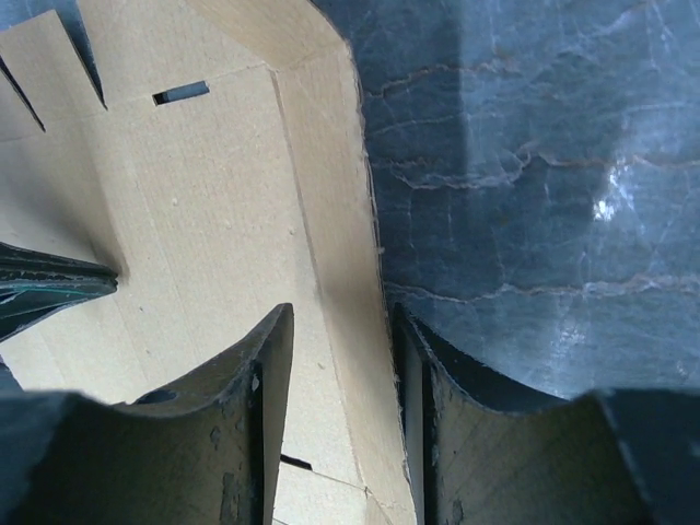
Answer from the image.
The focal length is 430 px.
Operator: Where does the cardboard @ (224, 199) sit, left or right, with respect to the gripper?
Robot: Left
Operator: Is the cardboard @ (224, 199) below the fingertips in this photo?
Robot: No
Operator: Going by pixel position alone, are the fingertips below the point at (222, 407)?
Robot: No
